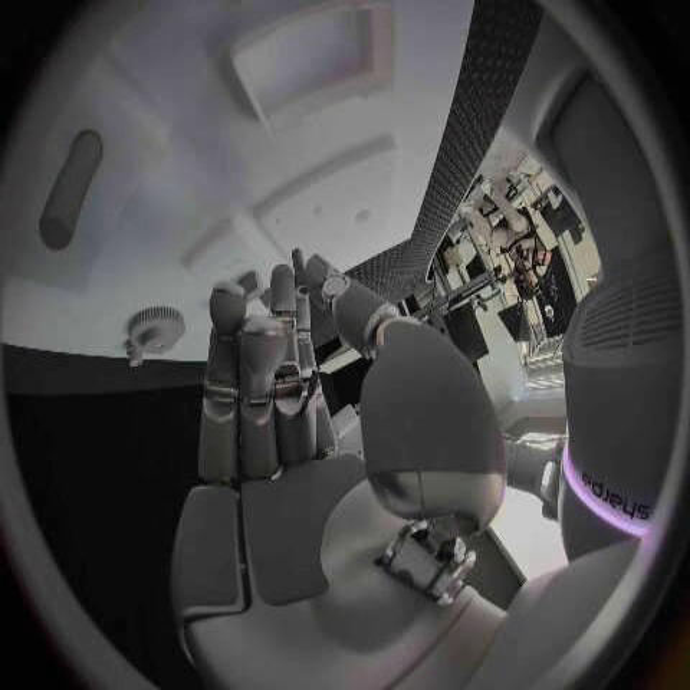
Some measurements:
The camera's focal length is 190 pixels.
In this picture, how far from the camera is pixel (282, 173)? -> 0.105 meters.
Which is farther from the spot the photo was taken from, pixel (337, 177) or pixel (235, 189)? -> Pixel (337, 177).
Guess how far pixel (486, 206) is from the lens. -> 1.768 meters.
